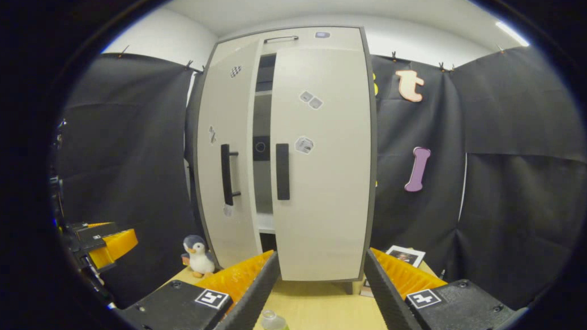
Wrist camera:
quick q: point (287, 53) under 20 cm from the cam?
No.
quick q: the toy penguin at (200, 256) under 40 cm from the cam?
No.
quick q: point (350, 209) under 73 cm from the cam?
Yes.
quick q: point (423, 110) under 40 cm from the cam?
No.
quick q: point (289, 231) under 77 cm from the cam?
Yes.
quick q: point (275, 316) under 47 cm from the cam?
Yes.
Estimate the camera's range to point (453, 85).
About 72.6 cm.
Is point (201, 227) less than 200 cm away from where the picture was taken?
Yes.
